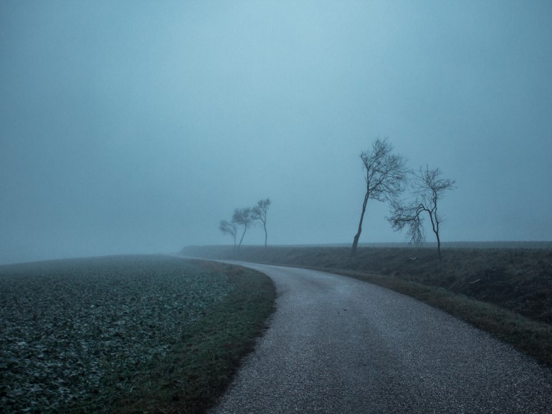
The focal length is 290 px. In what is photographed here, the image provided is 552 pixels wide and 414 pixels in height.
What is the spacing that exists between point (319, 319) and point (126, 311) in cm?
1057

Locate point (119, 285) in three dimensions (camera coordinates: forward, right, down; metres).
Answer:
(24.64, -13.50, 6.81)

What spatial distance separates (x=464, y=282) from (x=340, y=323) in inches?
563

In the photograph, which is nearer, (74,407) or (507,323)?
(74,407)

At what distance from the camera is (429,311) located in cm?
1415

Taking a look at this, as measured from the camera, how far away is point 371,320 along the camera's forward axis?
12.8 m

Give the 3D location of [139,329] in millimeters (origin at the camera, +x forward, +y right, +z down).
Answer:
(13028, -6202, 5600)

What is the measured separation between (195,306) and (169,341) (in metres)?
5.72

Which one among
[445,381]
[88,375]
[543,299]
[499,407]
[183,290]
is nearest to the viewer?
[499,407]

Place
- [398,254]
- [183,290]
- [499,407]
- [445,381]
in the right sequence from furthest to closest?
[398,254] → [183,290] → [445,381] → [499,407]

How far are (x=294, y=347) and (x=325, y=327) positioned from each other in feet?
8.51

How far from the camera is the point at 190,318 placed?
49.1ft

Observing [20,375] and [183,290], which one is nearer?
[20,375]

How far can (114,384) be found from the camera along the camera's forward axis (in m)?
8.21

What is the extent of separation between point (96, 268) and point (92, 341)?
123 ft

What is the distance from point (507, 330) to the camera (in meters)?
11.0

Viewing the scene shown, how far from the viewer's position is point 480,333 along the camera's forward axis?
1097cm

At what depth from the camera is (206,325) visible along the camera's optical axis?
524 inches

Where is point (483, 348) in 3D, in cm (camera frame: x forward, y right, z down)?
(954, 686, 471)

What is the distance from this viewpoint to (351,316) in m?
13.5

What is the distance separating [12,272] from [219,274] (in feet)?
104

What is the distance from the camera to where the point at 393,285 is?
21078 mm

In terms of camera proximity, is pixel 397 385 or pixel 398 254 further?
pixel 398 254
